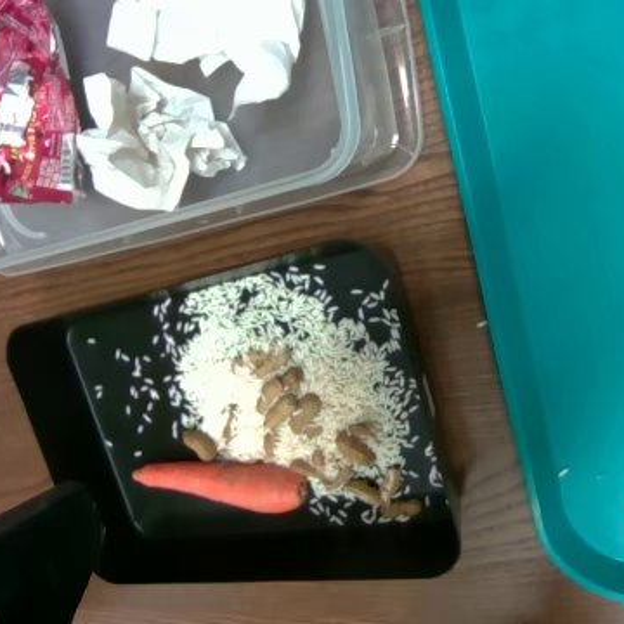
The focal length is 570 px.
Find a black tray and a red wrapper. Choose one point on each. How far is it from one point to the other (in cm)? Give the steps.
Black tray: at (182, 538), depth ≈ 40.4 cm
Red wrapper: at (32, 127), depth ≈ 33.0 cm
Offset in the image plane ≈ 27.9 cm
Depth offset = 40.4 - 33.0 = 7.4 cm
Distance = √(offset in the image plane² + depth offset²) = √(27.9² + 7.4²) = 28.9 cm
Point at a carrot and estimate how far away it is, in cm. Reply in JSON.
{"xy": [264, 487], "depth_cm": 34.5}
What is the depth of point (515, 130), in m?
0.269
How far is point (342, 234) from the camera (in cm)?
31.3
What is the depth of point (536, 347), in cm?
29.1
